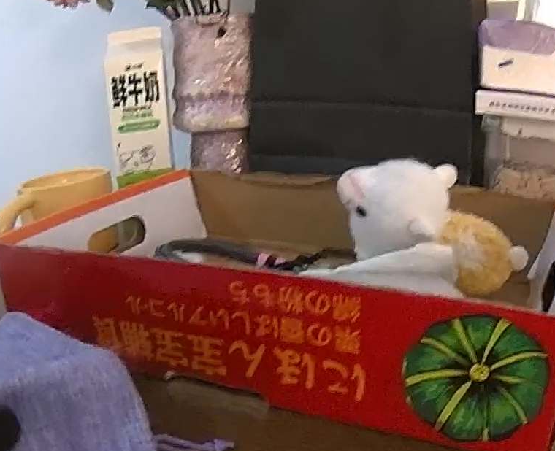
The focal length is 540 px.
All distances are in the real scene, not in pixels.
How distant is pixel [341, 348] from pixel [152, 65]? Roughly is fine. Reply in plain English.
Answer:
The distance from pixel [152, 65] to pixel [341, 348] is 52 cm.
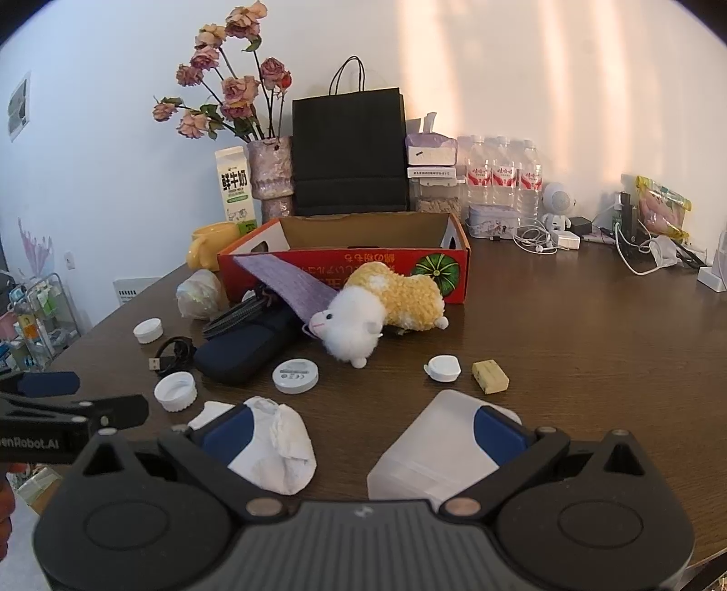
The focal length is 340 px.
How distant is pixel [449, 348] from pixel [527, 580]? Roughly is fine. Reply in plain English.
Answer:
The distance from pixel [527, 580] to pixel [449, 348] is 31 cm.
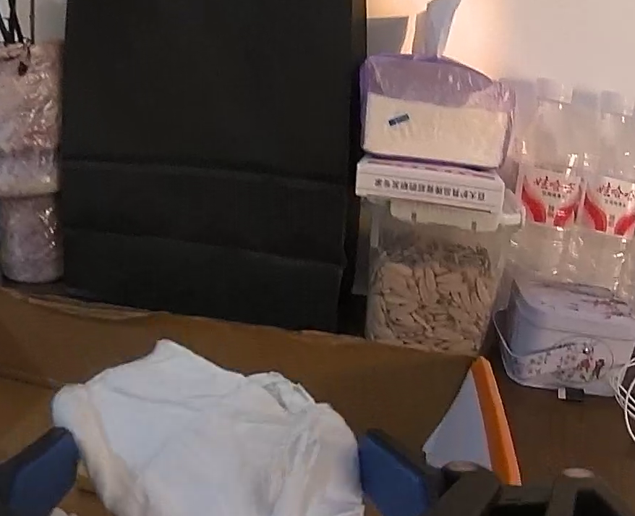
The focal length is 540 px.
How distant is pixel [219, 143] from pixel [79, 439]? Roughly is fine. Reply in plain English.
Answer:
The distance from pixel [79, 439] to pixel [219, 143] is 32 cm.
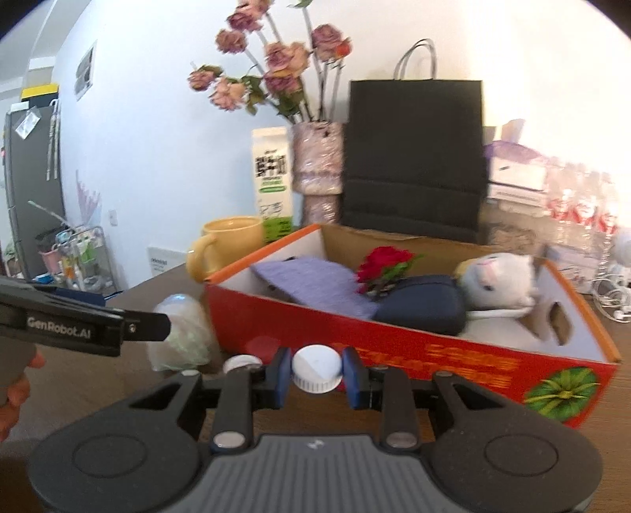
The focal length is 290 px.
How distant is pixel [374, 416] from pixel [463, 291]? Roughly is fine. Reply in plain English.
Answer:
The distance from pixel [463, 291] to pixel [374, 416] is 14 cm.
